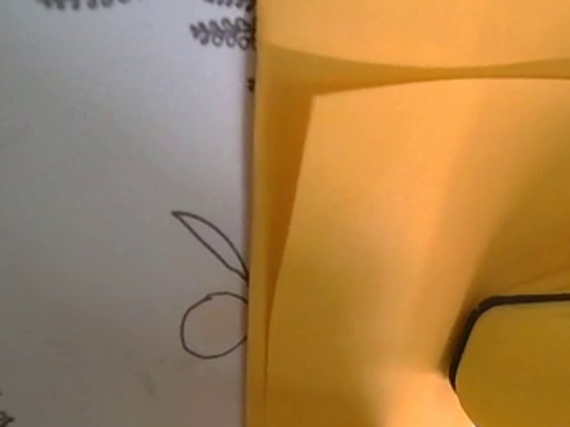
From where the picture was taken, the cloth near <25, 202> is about 2 in away.
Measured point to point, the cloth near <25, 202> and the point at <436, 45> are 2 in apart.
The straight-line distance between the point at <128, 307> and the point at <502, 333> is 2 in.
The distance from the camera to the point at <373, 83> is 3 in.
